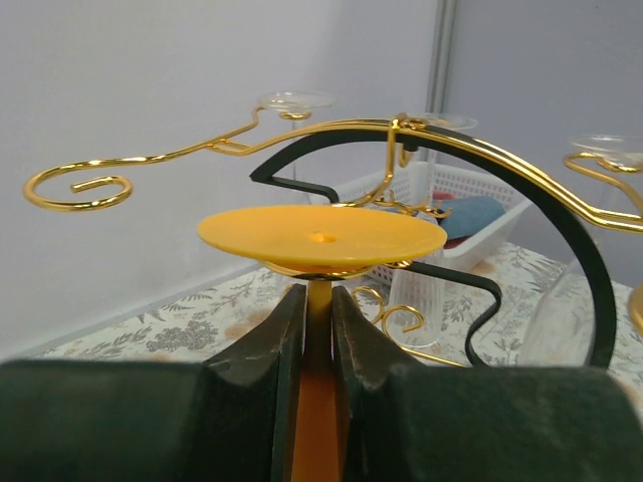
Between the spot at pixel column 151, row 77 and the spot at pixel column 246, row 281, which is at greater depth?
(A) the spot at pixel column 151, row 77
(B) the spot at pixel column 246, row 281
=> (B) the spot at pixel column 246, row 281
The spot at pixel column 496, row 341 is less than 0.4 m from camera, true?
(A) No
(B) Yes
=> (A) No
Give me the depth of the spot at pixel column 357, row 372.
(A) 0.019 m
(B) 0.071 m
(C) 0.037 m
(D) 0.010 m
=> (B) 0.071 m
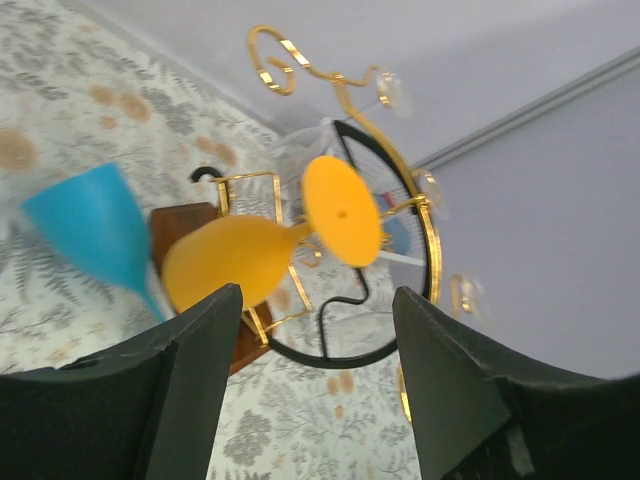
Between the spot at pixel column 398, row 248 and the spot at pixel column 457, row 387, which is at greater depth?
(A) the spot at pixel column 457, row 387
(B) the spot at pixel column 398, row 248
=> (B) the spot at pixel column 398, row 248
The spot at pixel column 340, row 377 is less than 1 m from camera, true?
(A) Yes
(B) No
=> (A) Yes
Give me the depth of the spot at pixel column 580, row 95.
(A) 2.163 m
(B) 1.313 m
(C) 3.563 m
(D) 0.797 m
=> (D) 0.797 m
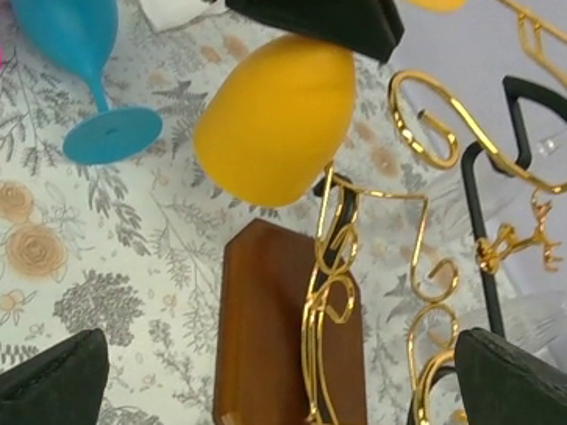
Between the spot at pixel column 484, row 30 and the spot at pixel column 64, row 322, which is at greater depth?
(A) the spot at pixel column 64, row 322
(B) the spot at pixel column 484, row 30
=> (B) the spot at pixel column 484, row 30
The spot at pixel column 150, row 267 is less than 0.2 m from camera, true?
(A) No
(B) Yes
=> (A) No
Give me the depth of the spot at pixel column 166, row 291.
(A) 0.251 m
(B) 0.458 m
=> (B) 0.458 m
